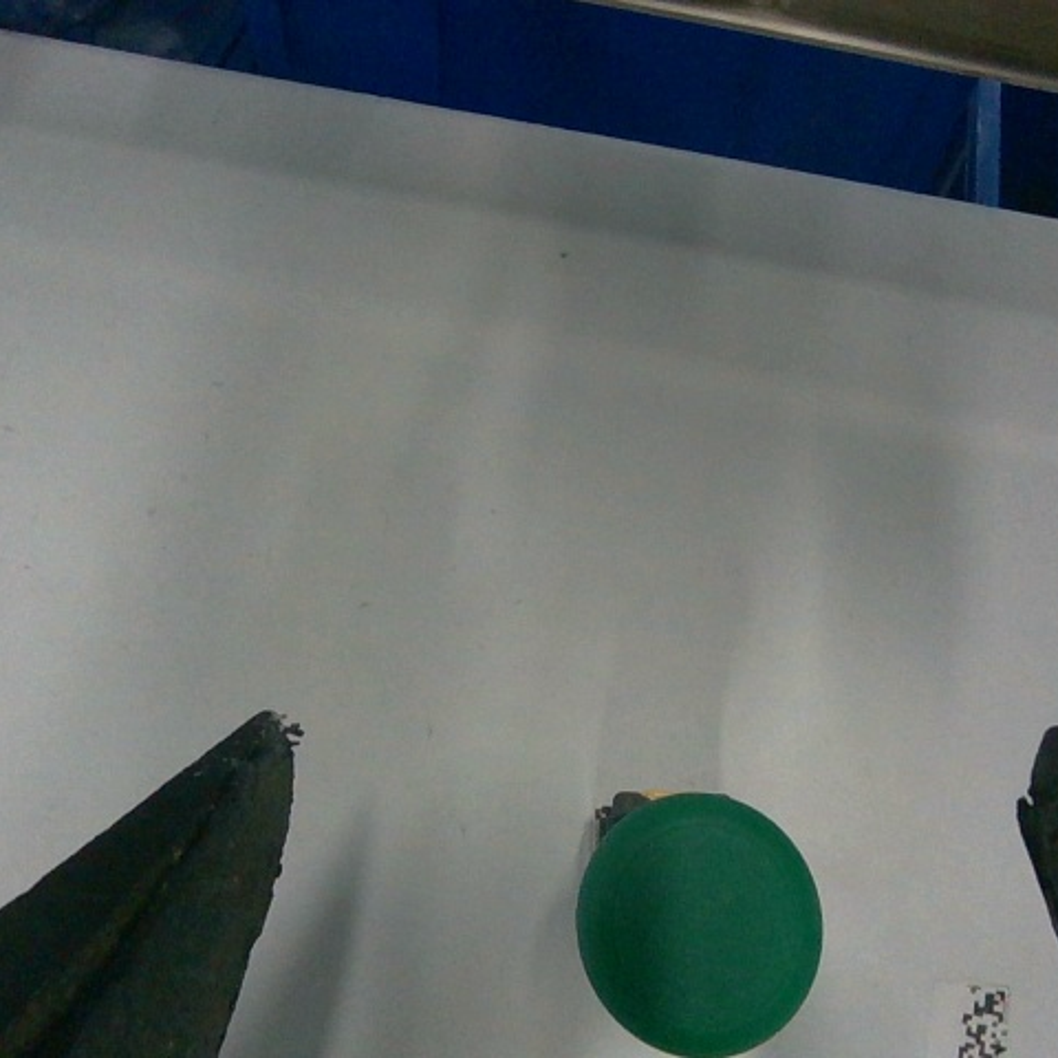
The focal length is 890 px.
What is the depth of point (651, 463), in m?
0.244
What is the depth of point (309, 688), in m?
0.221
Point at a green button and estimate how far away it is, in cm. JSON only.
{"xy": [699, 922], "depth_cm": 13.4}
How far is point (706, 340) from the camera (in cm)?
25.8
